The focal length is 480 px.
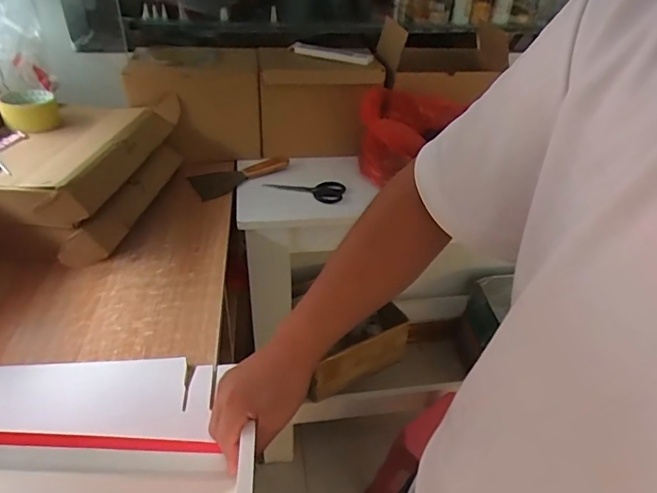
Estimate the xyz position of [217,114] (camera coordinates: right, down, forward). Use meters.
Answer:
(-0.225, -0.266, 0.964)

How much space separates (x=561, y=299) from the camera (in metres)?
0.220

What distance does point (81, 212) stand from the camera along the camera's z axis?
63.7 cm

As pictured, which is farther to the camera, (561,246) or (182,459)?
(182,459)

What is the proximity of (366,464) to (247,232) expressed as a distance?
2.686 ft

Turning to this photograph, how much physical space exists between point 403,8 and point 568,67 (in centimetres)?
103.1

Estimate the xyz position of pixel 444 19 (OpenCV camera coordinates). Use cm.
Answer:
(28.4, -55.4, 116.9)

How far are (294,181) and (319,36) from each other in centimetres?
37.2

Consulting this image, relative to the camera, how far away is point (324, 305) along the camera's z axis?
1.393ft

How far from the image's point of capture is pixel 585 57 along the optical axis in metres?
0.238

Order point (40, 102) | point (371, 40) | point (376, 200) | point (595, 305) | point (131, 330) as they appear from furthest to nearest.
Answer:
point (371, 40), point (40, 102), point (131, 330), point (376, 200), point (595, 305)

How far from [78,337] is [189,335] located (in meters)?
0.135

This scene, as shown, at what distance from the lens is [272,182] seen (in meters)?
0.943

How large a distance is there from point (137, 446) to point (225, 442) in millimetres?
76

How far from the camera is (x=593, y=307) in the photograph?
0.670ft

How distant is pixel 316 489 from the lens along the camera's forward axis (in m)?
1.254

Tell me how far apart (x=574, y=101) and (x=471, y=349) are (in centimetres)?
162.7

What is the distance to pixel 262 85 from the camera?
934 mm

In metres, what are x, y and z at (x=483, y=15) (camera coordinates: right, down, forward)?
(0.377, -0.564, 1.166)

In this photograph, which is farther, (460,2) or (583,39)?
(460,2)

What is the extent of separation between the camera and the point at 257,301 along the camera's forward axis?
93.1 cm

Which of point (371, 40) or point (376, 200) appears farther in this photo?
point (371, 40)

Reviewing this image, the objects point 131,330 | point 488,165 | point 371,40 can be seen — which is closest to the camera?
point 488,165
